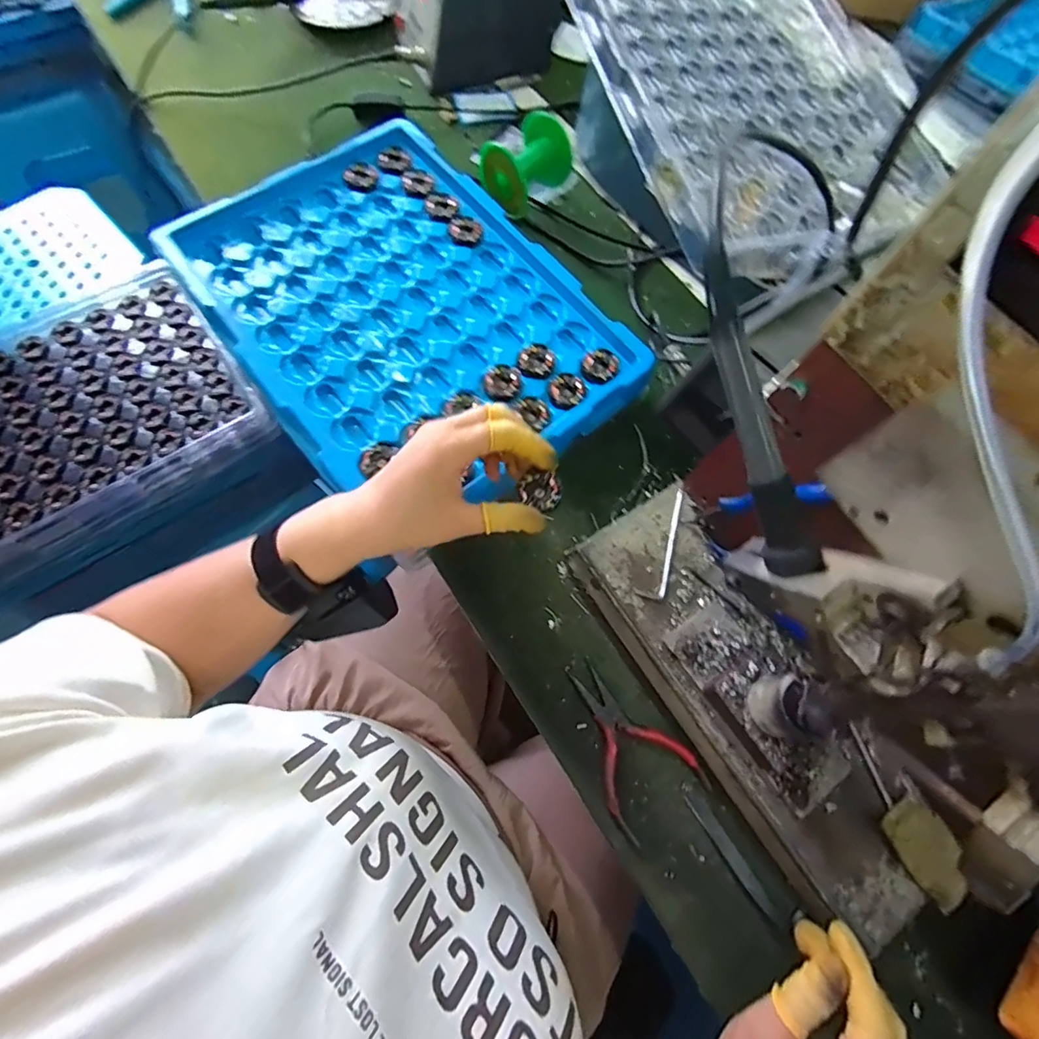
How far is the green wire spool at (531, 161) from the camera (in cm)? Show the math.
Edges: (485, 190), (567, 128)
Real span ≈ 10.6 cm
Apparent span = √((567 - 485)² + (190 - 128)²) = 103 px
Focal length ≈ 510 px
Depth = focal length × real span / apparent span = 510 × 10.6 / 103 = 52.5 cm
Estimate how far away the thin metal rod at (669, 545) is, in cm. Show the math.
Edges: (685, 493), (641, 598)
Real span ≈ 8.4 cm
Apparent span = √((685 - 641)² + (598 - 493)²) = 114 px
Depth = focal length × real span / apparent span = 510 × 8.4 / 114 = 37.6 cm
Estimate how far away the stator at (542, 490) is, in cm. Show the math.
Edges: (517, 492), (562, 492)
Real span ≈ 3.0 cm
Apparent span = 562 - 517 = 45 px
Depth = focal length × real span / apparent span = 510 × 3.0 / 45 = 34.0 cm
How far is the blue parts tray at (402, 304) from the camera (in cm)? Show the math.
Edges: (338, 145), (558, 450)
Real span ≈ 32.5 cm
Apparent span = √((558 - 338)² + (450 - 145)²) = 376 px
Depth = focal length × real span / apparent span = 510 × 32.5 / 376 = 44.1 cm
